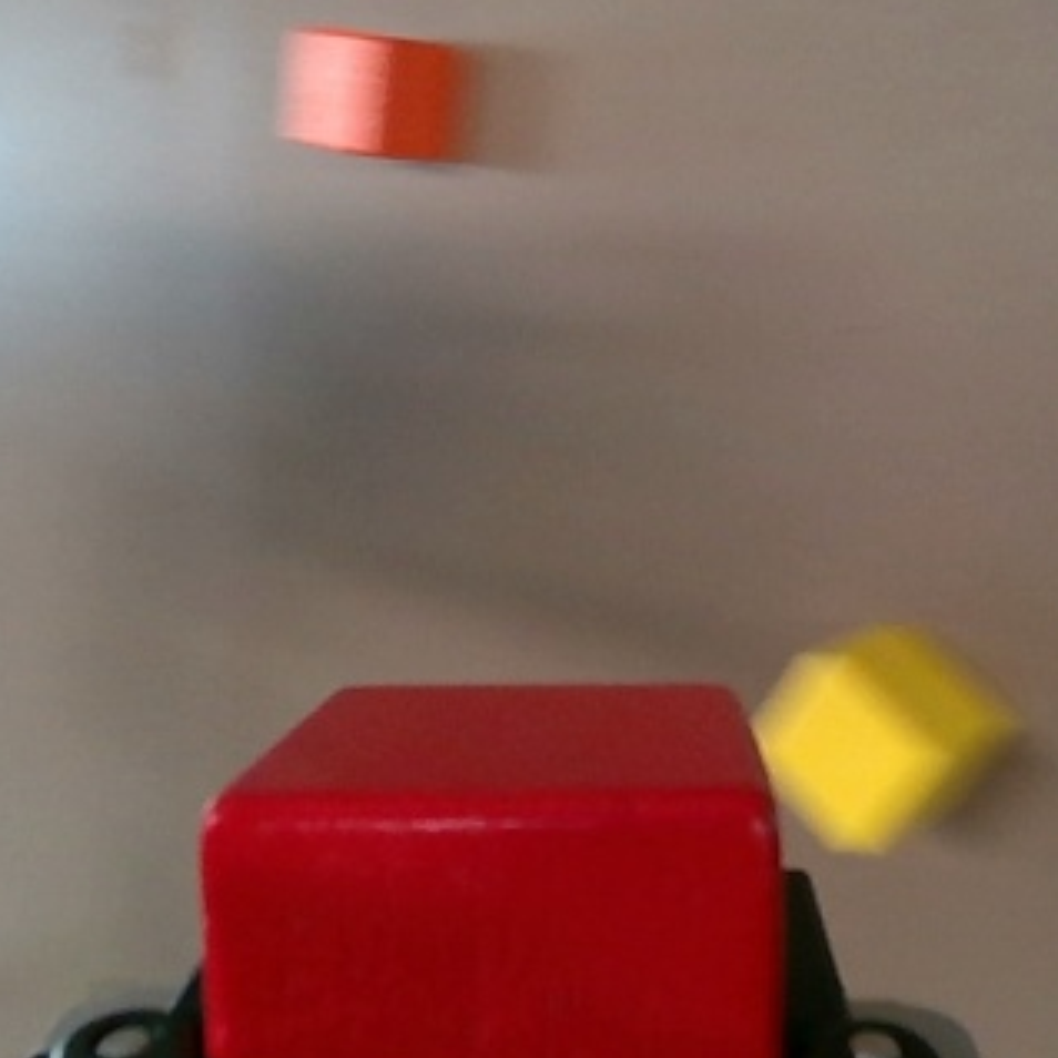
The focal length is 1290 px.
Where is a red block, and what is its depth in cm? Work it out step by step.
Position in the image: (494, 959)
Edges: (204, 973), (780, 973)
Span in pixels = 780 - 204 = 576 px
True span ≈ 5.1 cm
Depth = focal length · true span / span in pixels = 1290 · 5.1 / 576 = 11.4 cm
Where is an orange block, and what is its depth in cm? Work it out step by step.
Position in the image: (367, 94)
Edges: (368, 153), (377, 33)
Span in pixels = √((377 - 368)² + (153 - 33)²) = 120 px
True span ≈ 4.8 cm
Depth = focal length · true span / span in pixels = 1290 · 4.8 / 120 = 51.6 cm
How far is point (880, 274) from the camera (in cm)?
43.5
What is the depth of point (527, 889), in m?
0.112
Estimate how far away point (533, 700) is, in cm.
15.0
